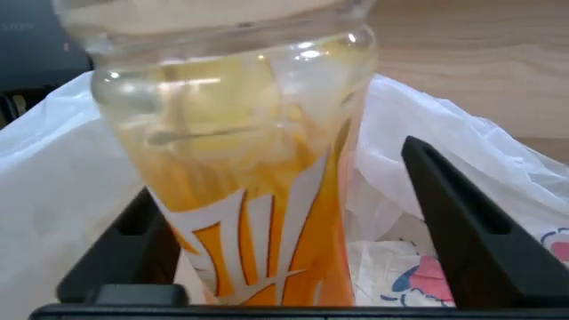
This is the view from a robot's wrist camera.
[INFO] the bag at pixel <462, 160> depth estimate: 0.183 m
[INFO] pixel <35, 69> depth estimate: 0.312 m
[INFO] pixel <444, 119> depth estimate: 0.186 m
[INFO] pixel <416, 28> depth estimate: 0.321 m
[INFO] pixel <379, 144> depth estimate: 0.191 m
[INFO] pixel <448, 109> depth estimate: 0.186 m
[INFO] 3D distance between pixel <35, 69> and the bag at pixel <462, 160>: 0.416 m
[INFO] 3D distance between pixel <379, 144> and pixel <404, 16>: 0.209 m
